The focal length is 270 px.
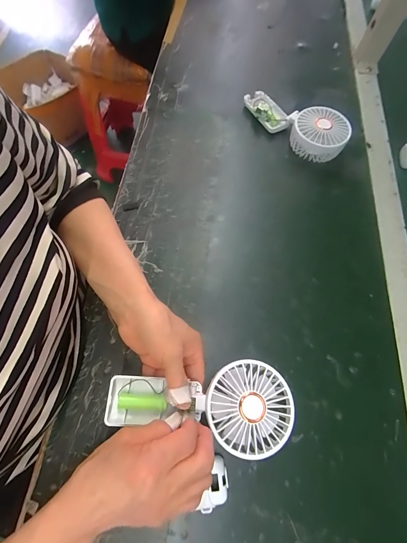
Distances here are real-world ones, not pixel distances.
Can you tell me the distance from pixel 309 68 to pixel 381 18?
0.133m

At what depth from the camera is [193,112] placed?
48.7 centimetres

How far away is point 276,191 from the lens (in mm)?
403

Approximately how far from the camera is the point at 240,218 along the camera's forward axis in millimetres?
384

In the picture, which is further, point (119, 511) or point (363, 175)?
point (363, 175)

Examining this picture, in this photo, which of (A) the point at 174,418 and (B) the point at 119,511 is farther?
(A) the point at 174,418

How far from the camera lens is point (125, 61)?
2.812ft

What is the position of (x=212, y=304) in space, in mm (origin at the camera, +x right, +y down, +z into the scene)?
(11, 42, 342)

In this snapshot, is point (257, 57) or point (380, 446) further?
point (257, 57)

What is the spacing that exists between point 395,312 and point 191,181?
34.4cm

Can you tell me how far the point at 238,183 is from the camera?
413 mm

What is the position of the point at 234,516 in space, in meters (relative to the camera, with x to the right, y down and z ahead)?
(0.030, 0.242, 0.262)

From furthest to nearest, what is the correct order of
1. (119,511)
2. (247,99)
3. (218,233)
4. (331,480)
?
(247,99)
(218,233)
(331,480)
(119,511)

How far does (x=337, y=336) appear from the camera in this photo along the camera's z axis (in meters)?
0.329

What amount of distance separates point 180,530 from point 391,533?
0.209 meters

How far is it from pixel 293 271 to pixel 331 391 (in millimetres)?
152

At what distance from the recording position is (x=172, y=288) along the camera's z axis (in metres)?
0.349

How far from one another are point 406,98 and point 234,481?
1.090 m

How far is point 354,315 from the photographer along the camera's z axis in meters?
0.342

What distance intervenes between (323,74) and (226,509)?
741mm

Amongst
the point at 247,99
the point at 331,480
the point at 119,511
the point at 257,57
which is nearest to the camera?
the point at 119,511

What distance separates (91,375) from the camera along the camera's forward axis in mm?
304

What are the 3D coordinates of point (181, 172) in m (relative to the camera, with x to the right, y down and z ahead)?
(-0.036, -0.160, 0.426)
